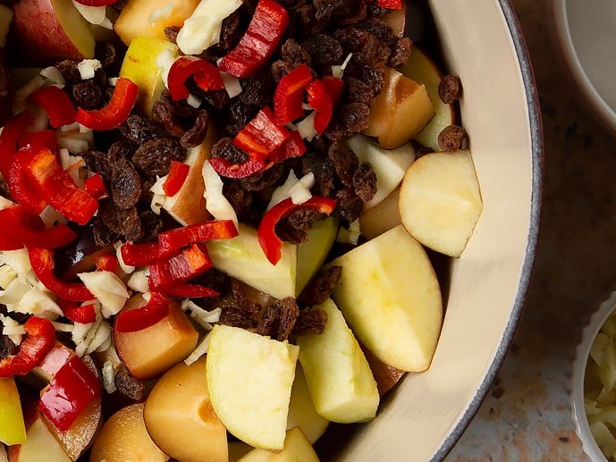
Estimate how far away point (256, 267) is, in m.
0.77
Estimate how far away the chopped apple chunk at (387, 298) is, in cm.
77.6
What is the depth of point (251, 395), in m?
0.76
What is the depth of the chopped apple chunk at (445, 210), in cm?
77.8
